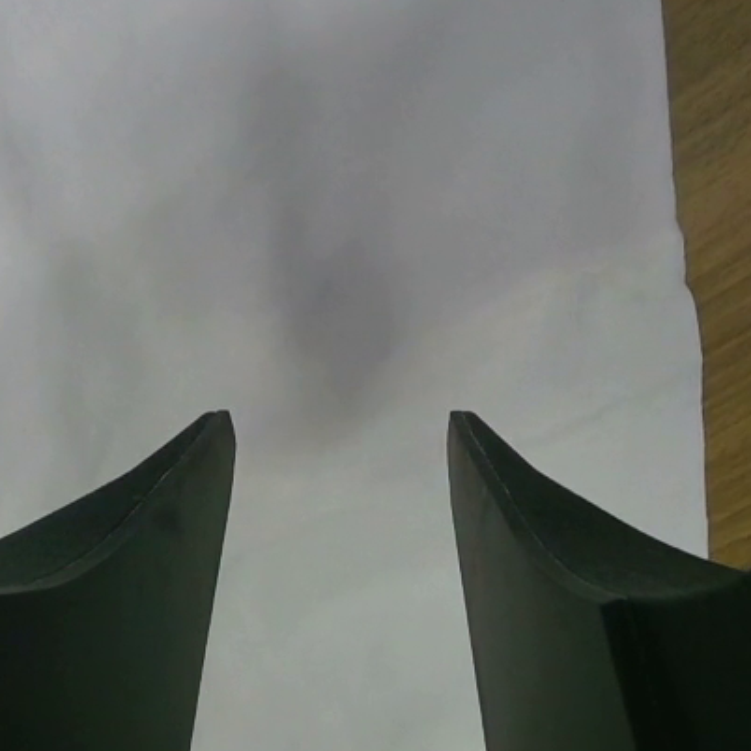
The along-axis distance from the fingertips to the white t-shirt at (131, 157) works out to 5.5 centimetres.
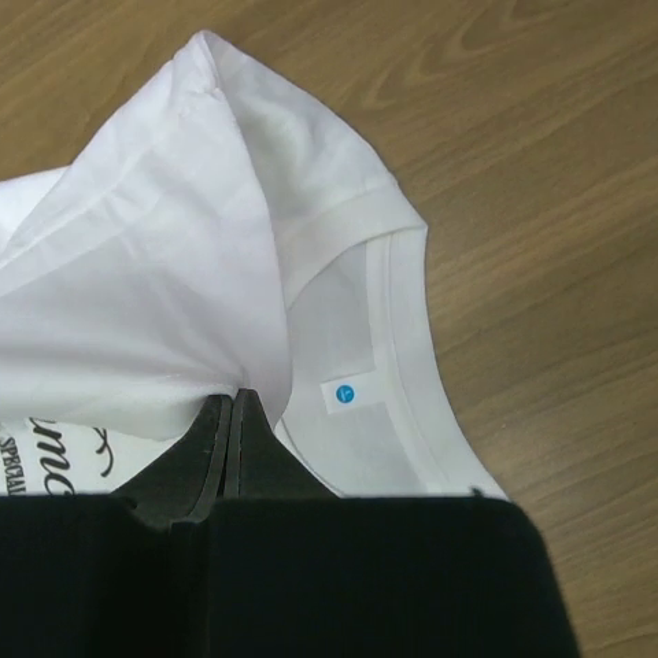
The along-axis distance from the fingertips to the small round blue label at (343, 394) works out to 6.5 centimetres.
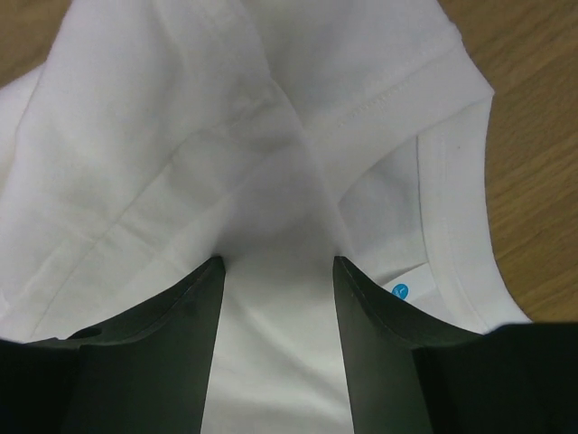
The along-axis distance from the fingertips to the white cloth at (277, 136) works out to 2.7 centimetres.
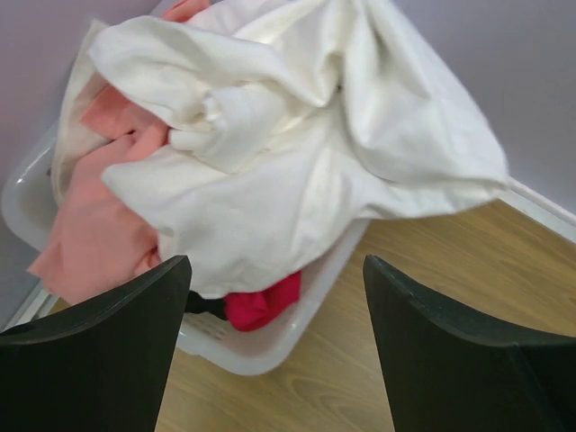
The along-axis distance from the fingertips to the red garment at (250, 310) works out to 5.6 centimetres.
